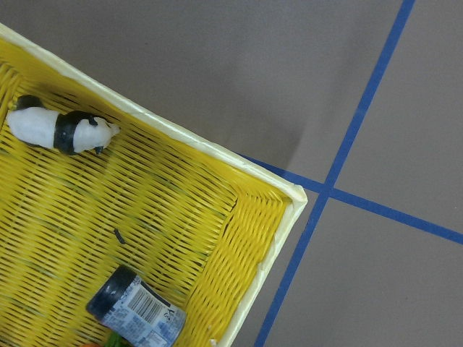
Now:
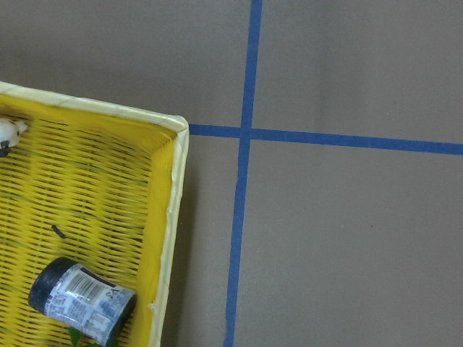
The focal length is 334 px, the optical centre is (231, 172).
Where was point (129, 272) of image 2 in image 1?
[180, 290]
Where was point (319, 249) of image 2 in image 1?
[354, 306]
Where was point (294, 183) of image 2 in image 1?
[354, 246]
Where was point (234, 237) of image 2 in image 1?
[284, 279]
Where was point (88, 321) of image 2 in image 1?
[145, 338]
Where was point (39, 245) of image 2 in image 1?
[95, 243]
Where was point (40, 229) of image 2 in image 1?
[101, 229]
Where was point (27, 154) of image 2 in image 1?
[108, 153]
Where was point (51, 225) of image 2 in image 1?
[114, 228]
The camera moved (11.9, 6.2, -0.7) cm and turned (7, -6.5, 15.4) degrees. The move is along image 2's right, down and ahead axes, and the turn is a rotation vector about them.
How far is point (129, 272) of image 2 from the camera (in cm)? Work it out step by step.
In image 1: (180, 290)
Lens distortion: small
Corrected for the turn = (180, 290) rotated by (-7, 6.5, -15.4) degrees = (256, 342)
Shift in x = 256 - 129 = 127 px
Pixels from centre = 256 - 231 = 25 px
Depth = (focal length * move right - pixels from centre * move ahead) / shift = (334 * 11.9 - 25 * (-0.7)) / 127 = (3974.6 - (-17.5)) / 127 = 3992.1 / 127 = 31.4 cm
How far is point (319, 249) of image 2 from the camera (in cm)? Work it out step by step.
In image 1: (354, 306)
Lens distortion: small
Corrected for the turn = (354, 306) rotated by (-7, 6.5, -15.4) degrees = (448, 317)
Shift in x = 448 - 319 = 129 px
Pixels from centre = 448 - 231 = 217 px
Depth = (focal length * move right - pixels from centre * move ahead) / shift = (334 * 11.9 - 217 * (-0.7)) / 129 = (3974.6 - (-151.9)) / 129 = 4126.5 / 129 = 32.0 cm
